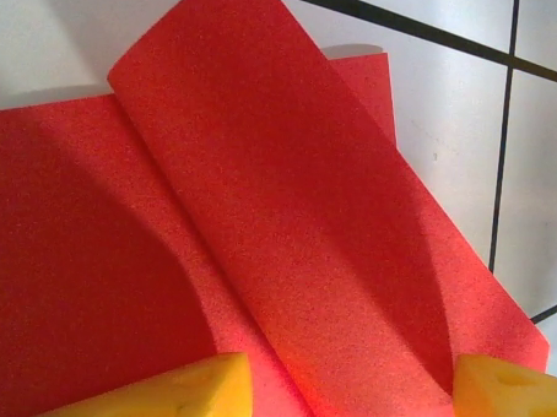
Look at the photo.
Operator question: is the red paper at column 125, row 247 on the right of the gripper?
No.
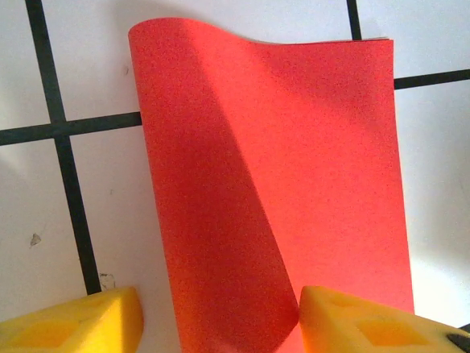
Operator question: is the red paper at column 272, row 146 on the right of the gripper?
Yes.
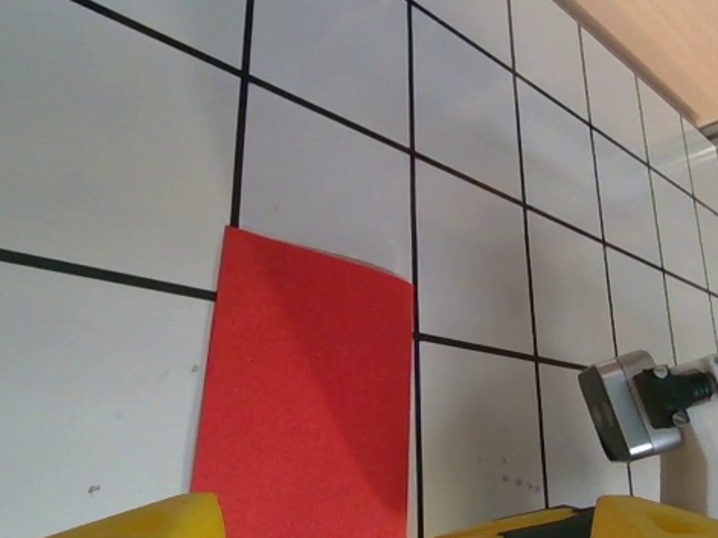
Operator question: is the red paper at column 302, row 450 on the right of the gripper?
No.
